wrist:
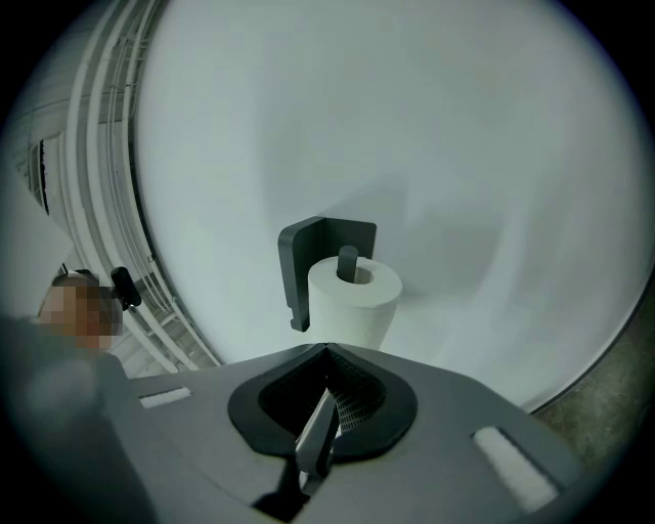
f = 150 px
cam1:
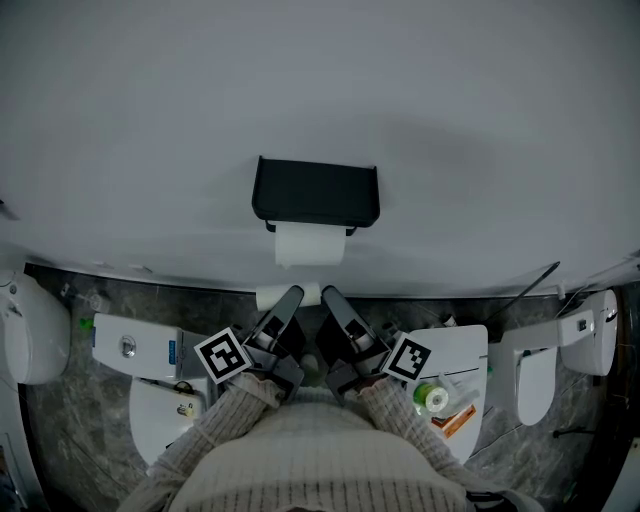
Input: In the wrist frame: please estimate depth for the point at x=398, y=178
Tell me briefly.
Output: The camera is 0.163m from the point at x=398, y=178.
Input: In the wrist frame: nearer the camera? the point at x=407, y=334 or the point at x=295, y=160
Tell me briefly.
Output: The closer one is the point at x=295, y=160.
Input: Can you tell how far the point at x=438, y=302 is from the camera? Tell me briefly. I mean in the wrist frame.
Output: It's roughly 0.215m from the lens.
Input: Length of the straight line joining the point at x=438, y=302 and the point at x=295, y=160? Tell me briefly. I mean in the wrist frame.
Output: About 0.302m.
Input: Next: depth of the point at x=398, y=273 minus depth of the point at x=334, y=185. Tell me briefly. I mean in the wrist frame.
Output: I'd say 0.030m.
